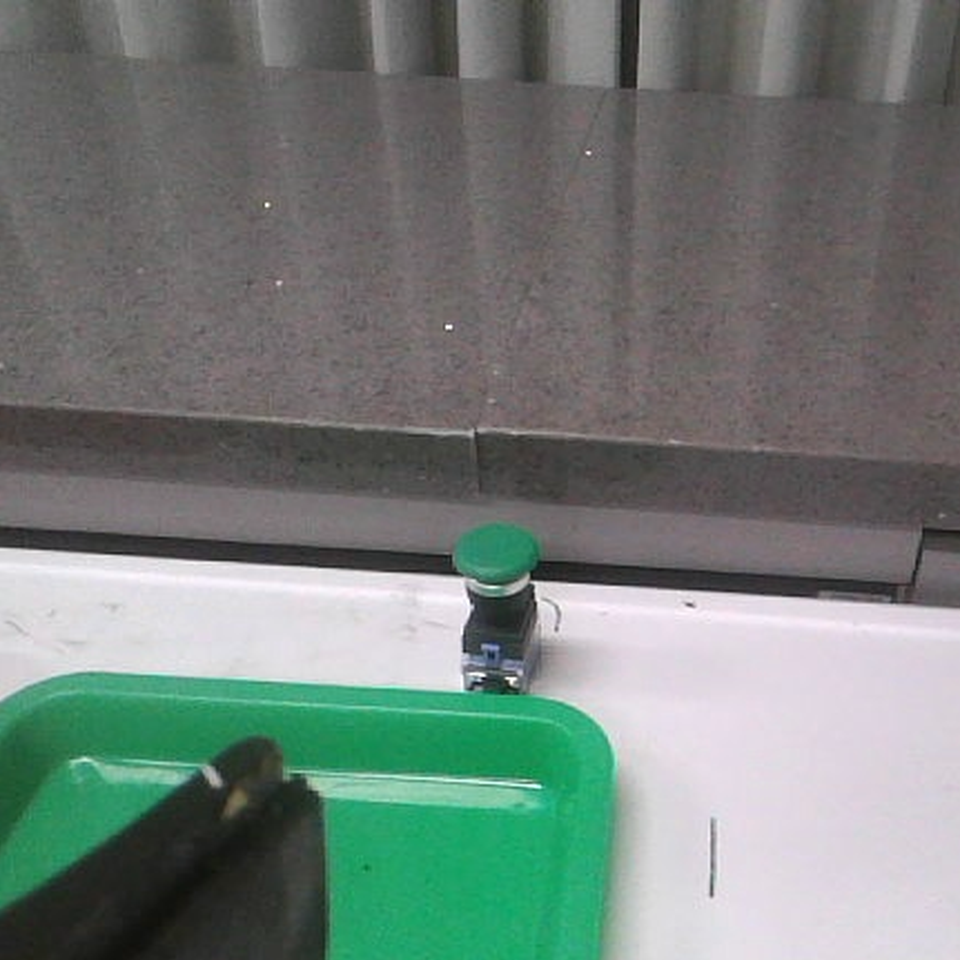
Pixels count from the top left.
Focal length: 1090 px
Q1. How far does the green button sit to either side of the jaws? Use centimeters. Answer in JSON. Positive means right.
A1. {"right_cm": -6.7}

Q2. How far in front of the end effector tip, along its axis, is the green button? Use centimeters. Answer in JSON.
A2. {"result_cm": 34.5}

